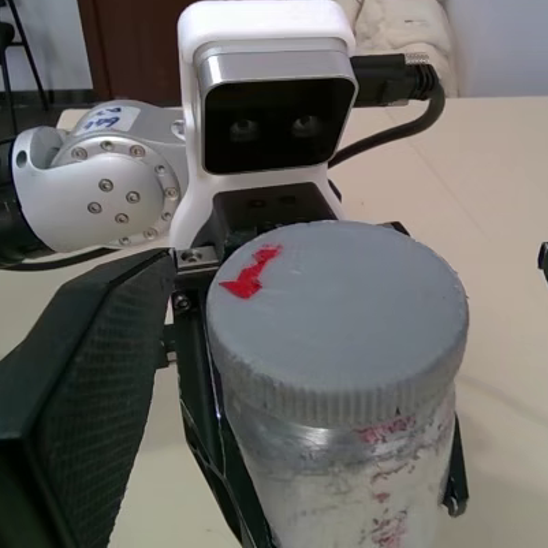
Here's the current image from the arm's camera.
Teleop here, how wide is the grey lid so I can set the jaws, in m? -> 0.042 m
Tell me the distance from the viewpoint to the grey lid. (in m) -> 0.083 m
